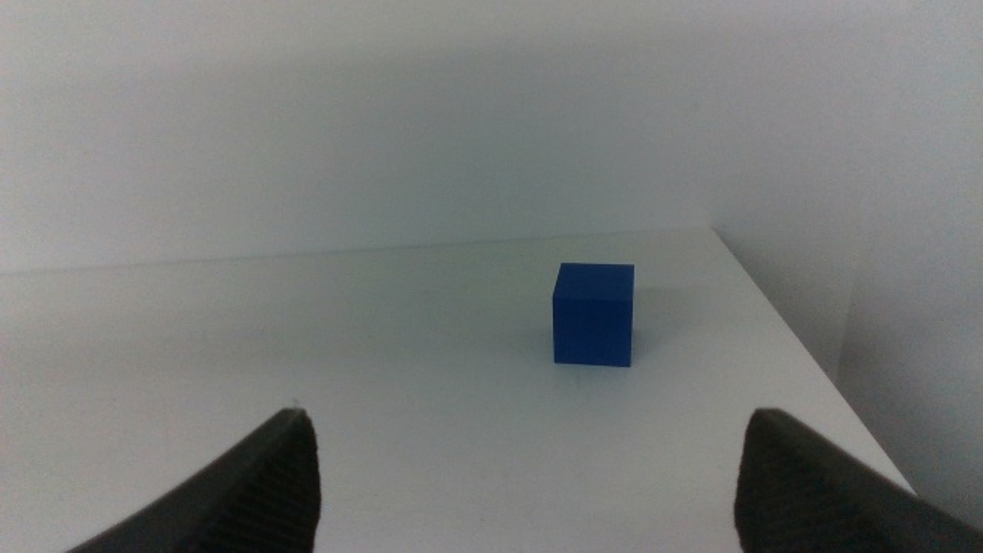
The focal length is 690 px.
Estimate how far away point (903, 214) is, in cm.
59.2
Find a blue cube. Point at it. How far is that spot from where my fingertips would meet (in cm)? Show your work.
Where the fingertips would meet: pixel (524, 467), depth ~ 11.9 cm
Blue cube: pixel (595, 314), depth ~ 44.1 cm
Ahead = object depth - fingertip depth = 44.1 - 11.9 = 32.2 cm
Right of the fingertips ~ 6.5 cm
Down from the fingertips ~ -1.0 cm
Straight-line distance = sqrt(ahead**2 + right**2 + down**2) = sqrt(32.2**2 + 6.5**2 + (-1.0)**2) = 32.9 cm
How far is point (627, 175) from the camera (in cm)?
63.1
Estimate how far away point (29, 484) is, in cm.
39.0
